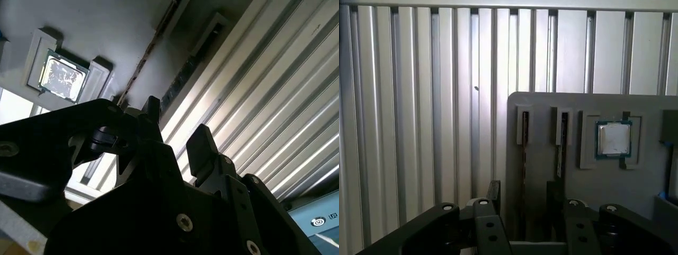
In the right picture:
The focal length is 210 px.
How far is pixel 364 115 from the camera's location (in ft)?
0.713

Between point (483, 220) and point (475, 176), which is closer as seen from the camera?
point (483, 220)

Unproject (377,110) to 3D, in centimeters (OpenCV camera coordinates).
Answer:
(-13.7, -2.0, 21.7)

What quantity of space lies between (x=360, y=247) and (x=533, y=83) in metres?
0.262

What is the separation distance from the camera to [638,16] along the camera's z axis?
0.696 feet

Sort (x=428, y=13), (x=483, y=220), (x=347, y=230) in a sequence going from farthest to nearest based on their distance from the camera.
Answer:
(x=347, y=230) > (x=428, y=13) > (x=483, y=220)

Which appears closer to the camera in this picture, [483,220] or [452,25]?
[483,220]

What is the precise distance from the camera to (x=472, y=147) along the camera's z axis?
8.80 inches

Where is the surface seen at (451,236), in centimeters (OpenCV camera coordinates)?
(-2.8, 5.3, 10.3)

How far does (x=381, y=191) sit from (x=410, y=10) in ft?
0.625

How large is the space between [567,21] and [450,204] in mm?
202

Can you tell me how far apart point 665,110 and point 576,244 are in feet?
0.658

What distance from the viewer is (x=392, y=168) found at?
22.4 centimetres

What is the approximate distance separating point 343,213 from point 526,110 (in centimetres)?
22.9

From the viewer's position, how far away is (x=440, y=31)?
8.28 inches

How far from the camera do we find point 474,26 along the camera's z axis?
0.696ft

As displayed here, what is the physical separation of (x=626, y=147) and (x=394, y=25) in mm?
264

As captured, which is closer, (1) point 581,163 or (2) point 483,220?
(2) point 483,220

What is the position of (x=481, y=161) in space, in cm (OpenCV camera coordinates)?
(-3.0, 3.4, 22.4)

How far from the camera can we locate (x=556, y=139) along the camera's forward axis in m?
0.197

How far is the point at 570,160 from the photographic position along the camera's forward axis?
21.7 cm

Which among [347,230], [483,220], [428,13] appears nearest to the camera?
[483,220]

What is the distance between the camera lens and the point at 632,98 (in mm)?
213
